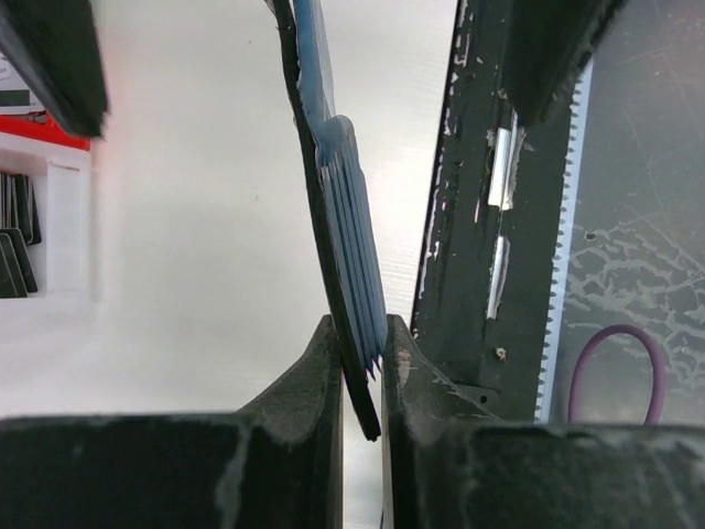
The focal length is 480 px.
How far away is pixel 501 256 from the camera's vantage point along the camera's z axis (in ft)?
1.332

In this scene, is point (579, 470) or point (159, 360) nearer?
point (579, 470)

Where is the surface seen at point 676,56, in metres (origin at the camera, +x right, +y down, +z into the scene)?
(0.304, -0.195, 0.431)

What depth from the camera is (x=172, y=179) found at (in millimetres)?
394

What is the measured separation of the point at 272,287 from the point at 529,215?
0.229m

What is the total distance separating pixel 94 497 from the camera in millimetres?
31

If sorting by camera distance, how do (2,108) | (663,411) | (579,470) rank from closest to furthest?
(579,470), (2,108), (663,411)

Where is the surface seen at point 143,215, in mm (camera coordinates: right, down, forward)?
(-168, -40, 390)

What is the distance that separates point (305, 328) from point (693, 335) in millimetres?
345

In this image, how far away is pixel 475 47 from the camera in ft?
1.373

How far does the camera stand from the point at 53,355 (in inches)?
14.89

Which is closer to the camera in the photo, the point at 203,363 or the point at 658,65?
the point at 203,363

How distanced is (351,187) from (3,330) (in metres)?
0.381

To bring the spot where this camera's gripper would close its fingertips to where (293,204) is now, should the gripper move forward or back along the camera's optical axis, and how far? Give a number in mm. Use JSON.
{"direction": "forward", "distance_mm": 250}

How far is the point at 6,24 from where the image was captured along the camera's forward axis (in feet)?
0.236

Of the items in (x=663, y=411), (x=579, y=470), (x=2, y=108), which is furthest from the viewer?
(x=663, y=411)

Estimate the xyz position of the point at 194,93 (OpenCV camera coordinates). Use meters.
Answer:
(-0.131, -0.142, 0.400)

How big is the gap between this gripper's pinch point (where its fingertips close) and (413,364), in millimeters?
49

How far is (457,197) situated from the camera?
16.06 inches

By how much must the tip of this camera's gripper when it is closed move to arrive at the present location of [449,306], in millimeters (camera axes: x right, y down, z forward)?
(79, 17, 251)

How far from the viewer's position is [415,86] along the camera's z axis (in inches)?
16.27

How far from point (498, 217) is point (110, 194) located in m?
0.322

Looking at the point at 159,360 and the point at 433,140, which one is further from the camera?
the point at 433,140

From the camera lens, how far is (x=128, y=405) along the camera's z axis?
1.245ft

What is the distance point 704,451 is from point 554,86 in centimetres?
7.8

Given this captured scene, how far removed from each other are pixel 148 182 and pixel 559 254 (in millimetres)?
352

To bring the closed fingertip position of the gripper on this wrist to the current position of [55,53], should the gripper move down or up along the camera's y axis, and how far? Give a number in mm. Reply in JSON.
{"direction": "up", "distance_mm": 53}
